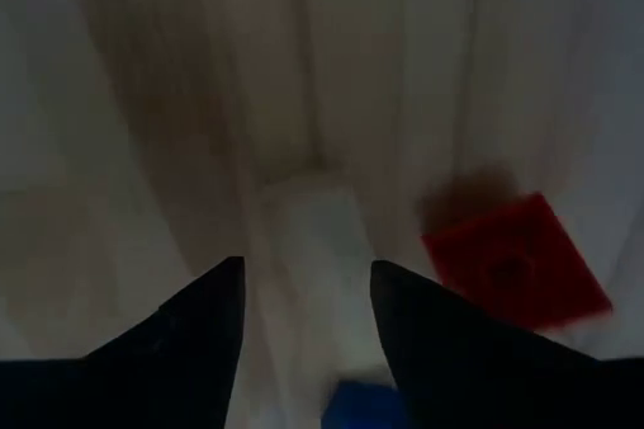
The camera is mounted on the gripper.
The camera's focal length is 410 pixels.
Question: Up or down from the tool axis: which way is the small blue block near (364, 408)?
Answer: down

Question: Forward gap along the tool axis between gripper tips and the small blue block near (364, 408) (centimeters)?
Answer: approximately 2.5 cm

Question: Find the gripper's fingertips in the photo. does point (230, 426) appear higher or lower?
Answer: lower

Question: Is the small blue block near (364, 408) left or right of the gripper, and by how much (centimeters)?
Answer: right 2.4 cm

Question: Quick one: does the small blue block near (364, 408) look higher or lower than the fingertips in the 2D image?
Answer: lower

